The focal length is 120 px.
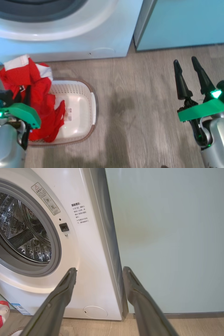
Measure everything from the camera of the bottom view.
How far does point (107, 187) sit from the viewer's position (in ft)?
0.80

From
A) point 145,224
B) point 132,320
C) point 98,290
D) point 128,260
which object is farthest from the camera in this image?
point 132,320

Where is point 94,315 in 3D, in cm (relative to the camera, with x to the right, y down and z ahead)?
(-7.9, 29.4, 51.9)

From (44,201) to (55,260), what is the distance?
191mm

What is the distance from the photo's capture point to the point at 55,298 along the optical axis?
0.07 meters

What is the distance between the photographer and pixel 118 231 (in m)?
0.29

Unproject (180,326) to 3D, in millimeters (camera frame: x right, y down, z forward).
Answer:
(286, 310, 500)

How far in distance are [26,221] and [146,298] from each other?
0.77m

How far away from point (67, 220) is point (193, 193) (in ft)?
0.94

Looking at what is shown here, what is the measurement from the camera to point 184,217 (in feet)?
0.88

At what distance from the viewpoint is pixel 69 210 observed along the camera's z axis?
0.26m

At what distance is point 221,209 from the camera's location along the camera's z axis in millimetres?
255

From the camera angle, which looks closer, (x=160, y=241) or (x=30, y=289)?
(x=160, y=241)

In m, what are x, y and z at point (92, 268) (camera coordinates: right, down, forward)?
(-0.062, 0.051, 0.355)

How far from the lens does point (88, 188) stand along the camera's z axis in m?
0.23

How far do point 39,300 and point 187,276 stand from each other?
59.4cm

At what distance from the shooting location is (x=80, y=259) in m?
0.34

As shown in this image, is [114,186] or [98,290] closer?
[114,186]

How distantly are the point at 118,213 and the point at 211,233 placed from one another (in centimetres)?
22.0

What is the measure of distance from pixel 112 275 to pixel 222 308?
421mm

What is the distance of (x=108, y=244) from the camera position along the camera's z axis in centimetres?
31.2

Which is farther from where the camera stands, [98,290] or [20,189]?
[98,290]

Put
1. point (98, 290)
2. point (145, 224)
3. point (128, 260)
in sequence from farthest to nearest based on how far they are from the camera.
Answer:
point (98, 290)
point (128, 260)
point (145, 224)
